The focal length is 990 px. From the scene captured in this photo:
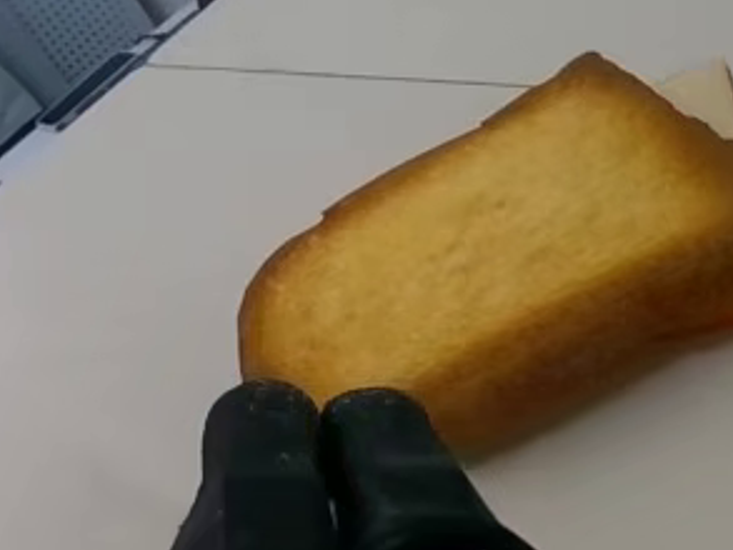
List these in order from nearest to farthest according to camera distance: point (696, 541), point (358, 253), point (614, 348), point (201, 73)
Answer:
point (696, 541) → point (614, 348) → point (358, 253) → point (201, 73)

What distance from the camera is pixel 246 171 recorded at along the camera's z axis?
1.510 feet

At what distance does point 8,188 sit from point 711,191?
47.2cm

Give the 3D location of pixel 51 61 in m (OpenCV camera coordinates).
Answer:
(-0.478, -0.326, 1.471)

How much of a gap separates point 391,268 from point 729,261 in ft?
0.299

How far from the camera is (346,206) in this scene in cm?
33.3

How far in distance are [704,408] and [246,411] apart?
0.180 m

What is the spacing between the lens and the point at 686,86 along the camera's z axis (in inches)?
13.20

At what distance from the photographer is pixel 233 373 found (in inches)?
13.38

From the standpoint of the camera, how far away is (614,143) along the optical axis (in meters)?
0.291

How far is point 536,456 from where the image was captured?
0.255 metres

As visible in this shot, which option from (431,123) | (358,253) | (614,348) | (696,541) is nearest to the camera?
(696,541)

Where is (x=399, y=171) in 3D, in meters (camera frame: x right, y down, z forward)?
(0.010, -0.034, 0.334)

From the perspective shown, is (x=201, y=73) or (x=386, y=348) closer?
(x=386, y=348)

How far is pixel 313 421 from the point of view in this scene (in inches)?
3.63

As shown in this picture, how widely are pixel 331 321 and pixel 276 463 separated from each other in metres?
0.210

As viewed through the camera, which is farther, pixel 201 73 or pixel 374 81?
pixel 201 73

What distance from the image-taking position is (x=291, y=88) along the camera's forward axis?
1.672ft

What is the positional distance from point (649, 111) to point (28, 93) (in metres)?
1.273

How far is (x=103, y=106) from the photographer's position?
2.091ft

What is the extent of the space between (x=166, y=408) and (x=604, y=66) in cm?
18.2

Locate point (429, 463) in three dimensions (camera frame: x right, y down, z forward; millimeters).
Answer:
(5, 15, 81)

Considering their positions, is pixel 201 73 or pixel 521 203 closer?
pixel 521 203
